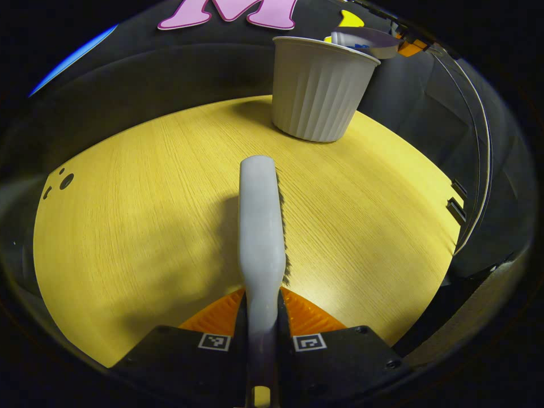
Please tell me the depth of the spot at pixel (222,165) as seen from the camera.
24.6 centimetres.
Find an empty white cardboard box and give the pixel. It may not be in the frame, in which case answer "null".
null
Where in the image do you see a yellow table, and how far from the camera (in cm)? It may not be in the frame, in which case answer "null".
(139,226), 17.3 centimetres
